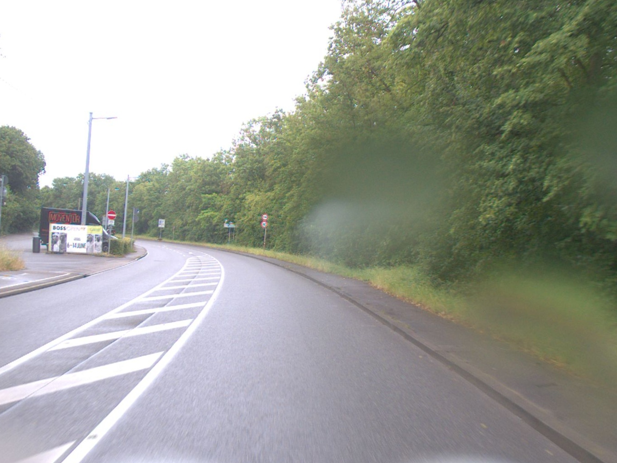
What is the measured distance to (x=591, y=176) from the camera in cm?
1254

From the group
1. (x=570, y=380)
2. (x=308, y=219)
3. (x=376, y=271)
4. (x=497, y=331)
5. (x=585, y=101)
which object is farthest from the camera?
(x=308, y=219)

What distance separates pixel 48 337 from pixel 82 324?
80.4 inches

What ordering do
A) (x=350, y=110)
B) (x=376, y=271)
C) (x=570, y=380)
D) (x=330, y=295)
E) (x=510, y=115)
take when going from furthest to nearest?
1. (x=350, y=110)
2. (x=376, y=271)
3. (x=330, y=295)
4. (x=510, y=115)
5. (x=570, y=380)

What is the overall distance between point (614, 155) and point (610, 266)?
3256mm

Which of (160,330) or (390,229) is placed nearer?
(160,330)

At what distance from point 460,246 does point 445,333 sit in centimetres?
768

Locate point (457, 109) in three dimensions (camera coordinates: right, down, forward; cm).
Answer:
(343, -266, 1694)

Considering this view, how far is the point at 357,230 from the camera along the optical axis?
3642cm

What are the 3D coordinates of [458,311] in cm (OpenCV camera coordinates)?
(302, 152, 1483)

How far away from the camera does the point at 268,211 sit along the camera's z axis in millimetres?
76630

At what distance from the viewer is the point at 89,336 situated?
11477 millimetres

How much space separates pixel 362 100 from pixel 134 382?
110ft

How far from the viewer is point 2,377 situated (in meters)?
8.13

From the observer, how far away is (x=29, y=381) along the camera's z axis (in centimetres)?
794

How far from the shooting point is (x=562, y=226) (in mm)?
15739

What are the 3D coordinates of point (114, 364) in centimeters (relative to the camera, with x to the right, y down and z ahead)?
(-242, 158, 913)

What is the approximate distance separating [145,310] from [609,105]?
34.5ft

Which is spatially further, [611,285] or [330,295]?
[330,295]

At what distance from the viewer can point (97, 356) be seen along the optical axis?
9632 millimetres

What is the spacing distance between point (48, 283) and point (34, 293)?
280 centimetres

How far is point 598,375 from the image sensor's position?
8071 millimetres

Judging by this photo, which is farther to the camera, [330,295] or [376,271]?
[376,271]
